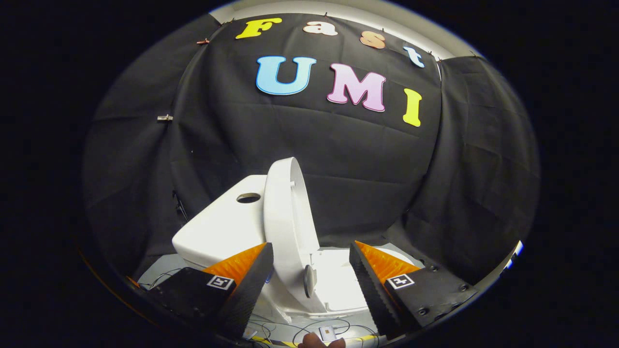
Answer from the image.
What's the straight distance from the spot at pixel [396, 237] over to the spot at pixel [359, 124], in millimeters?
approx. 1064 mm
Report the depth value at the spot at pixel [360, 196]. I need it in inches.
approx. 36.9 in
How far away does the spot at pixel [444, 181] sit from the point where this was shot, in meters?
approx. 0.861 m
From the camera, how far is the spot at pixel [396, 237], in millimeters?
approx. 1128 mm
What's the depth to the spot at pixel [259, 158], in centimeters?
approx. 75.5 cm
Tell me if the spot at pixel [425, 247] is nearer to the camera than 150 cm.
yes
